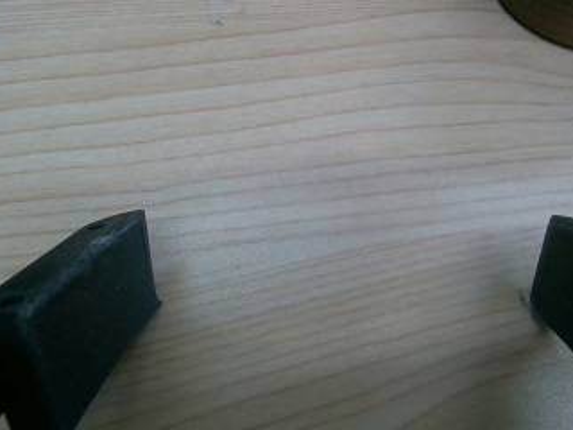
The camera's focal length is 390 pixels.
Looking at the point at [548, 289] and the point at [133, 138], the camera sits closer to the point at [548, 289].
The point at [196, 99] lies at roughly 12.4 centimeters from the camera.
Along the depth axis, the point at [446, 120] lies beyond the point at [398, 362] by 2.8 centimeters.
The distance from the camera to the point at [453, 99] is 12.1 centimeters.
The distance separating the point at [398, 362] and the point at [548, 289] is roughly 3.6 centimeters.
